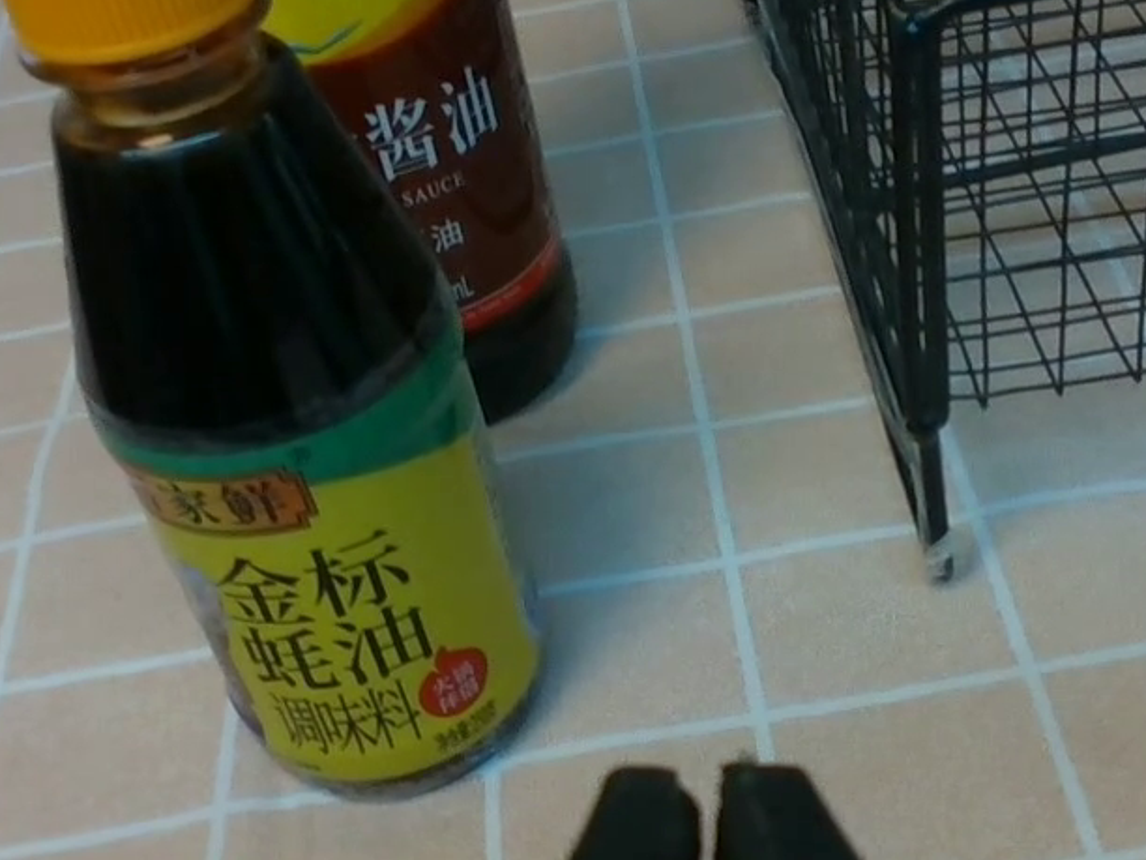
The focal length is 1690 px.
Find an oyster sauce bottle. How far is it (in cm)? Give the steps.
Pixel: (289, 409)
Edge pixels: (72, 312), (415, 231)
Span in the image = √((415 − 72)² + (312 − 231)²) = 352 px
Physical span ≈ 4.8 cm
Distance from the camera = focal length × physical span ÷ span in the image = 1690 × 4.8 ÷ 352 = 23.0 cm
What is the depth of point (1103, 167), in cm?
41.3
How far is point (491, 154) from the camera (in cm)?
32.5
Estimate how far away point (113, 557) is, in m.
0.351
